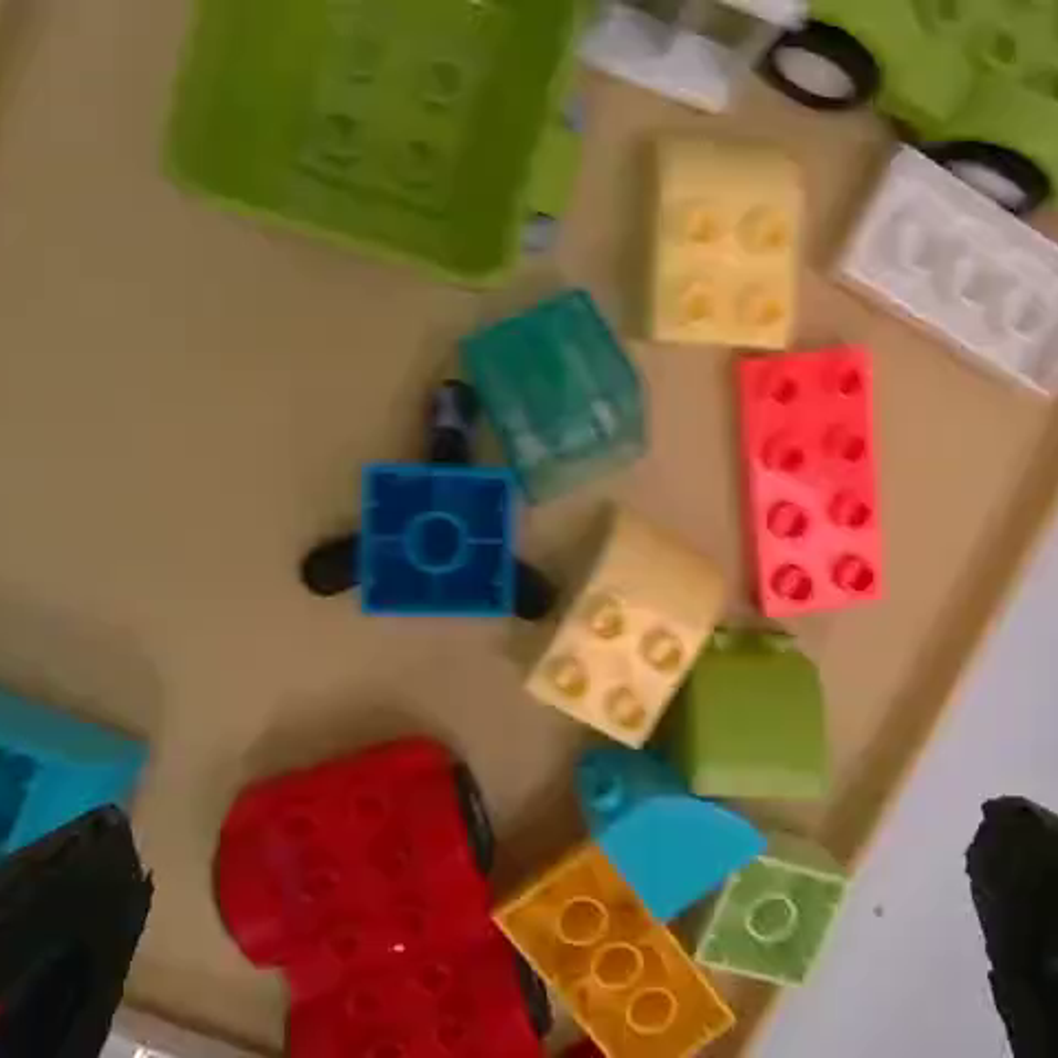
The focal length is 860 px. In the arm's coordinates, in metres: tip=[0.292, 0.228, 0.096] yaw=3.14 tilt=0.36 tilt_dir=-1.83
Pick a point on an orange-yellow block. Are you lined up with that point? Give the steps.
Orange-yellow block: pixel (616, 948)
Spot straight below the gripper: (513, 622)
Error right in the image ~ 0.023 m
Error up in the image ~ -0.080 m
Image right, in the arm's axes = (cos(yaw), sin(yaw)) = (cos(3.14), sin(3.14)) = (-1.000, 0.002)
Image up, in the arm's axes = (-sin(yaw), cos(yaw)) = (-0.002, -1.000)
Move = error right * image right + error up * image up = 0.023 * (-1.000, 0.002) + (-0.080) * (-0.002, -1.000) = (-0.023, 0.080) m
Target = tip + move = (0.292, 0.228) + (-0.023, 0.080) = (0.269, 0.308) m
Length of the move = sqrt((-0.023)**2 + 0.080**2) = 0.083 m
Lined up (within 0.02 m)? 0.083 >= 0.02, so no
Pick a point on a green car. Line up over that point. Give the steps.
Green car: pixel (1034, 78)
Spot straight below the gripper: (513, 622)
Error right in the image ~ 0.115 m
Error up in the image ~ 0.124 m
Image right, in the arm's axes = (cos(yaw), sin(yaw)) = (cos(3.14), sin(3.14)) = (-1.000, 0.002)
Image up, in the arm's axes = (-sin(yaw), cos(yaw)) = (-0.002, -1.000)
Move = error right * image right + error up * image up = 0.115 * (-1.000, 0.002) + 0.124 * (-0.002, -1.000) = (-0.115, -0.124) m
Target = tip + move = (0.292, 0.228) + (-0.115, -0.124) = (0.177, 0.104) m
Length of the move = sqrt((-0.115)**2 + (-0.124)**2) = 0.169 m
Lined up to begin with (within 0.02 m)? 0.169 >= 0.02, so no
